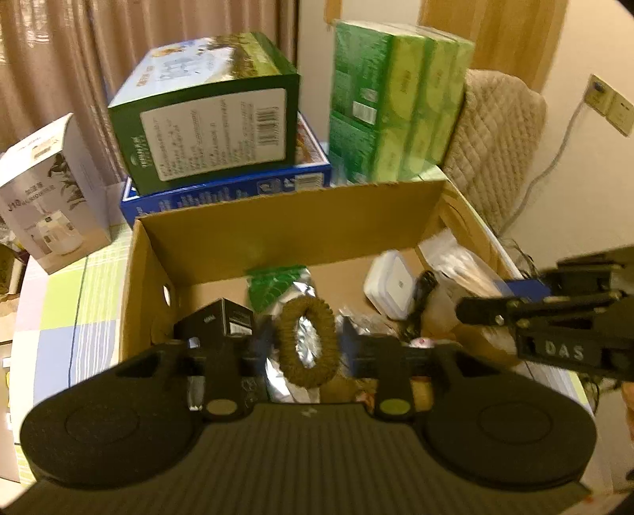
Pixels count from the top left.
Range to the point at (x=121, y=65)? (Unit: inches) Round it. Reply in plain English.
The camera is separated from the point at (x=121, y=65) by 34 inches.
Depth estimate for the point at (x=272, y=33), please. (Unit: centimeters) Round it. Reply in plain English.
The estimated depth of the point at (x=272, y=33) from the camera is 96 centimeters.
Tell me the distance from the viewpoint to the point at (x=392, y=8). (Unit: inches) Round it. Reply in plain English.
The point at (x=392, y=8) appears at a camera distance of 17 inches.
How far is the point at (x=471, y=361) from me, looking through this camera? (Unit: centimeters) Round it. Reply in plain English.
From the lens, the point at (x=471, y=361) is about 8 centimeters away.
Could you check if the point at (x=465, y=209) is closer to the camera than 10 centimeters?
no
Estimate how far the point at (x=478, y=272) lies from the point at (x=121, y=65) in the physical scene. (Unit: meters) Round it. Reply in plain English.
Between the point at (x=121, y=65) and the point at (x=478, y=272), the distance is 1.37 meters.
